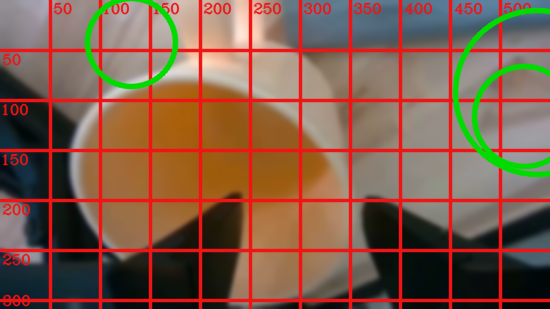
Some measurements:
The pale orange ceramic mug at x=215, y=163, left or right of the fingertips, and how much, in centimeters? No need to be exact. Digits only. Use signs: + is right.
-5

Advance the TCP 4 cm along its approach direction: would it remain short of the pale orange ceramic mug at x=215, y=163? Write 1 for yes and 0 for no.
1

